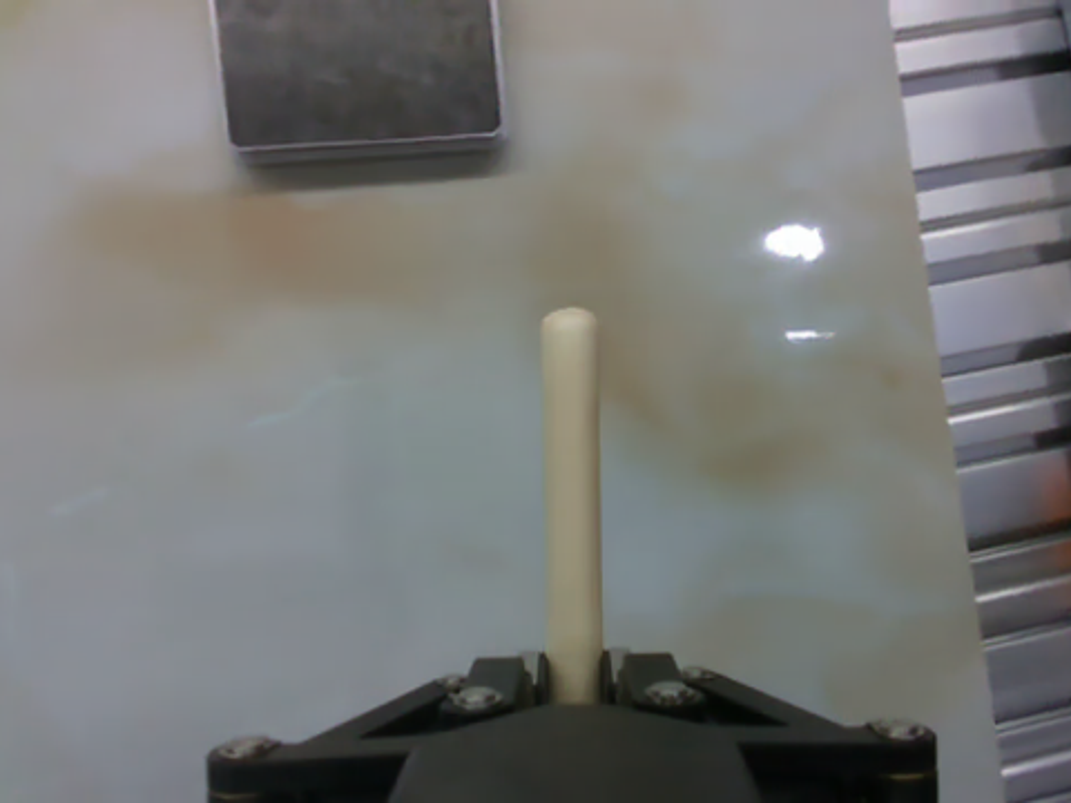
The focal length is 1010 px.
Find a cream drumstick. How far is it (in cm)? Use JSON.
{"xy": [567, 502], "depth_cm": 15.9}
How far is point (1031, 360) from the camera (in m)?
0.438
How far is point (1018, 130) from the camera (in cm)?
42.9
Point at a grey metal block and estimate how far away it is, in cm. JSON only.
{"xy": [355, 81], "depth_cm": 37.2}
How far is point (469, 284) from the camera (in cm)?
39.9
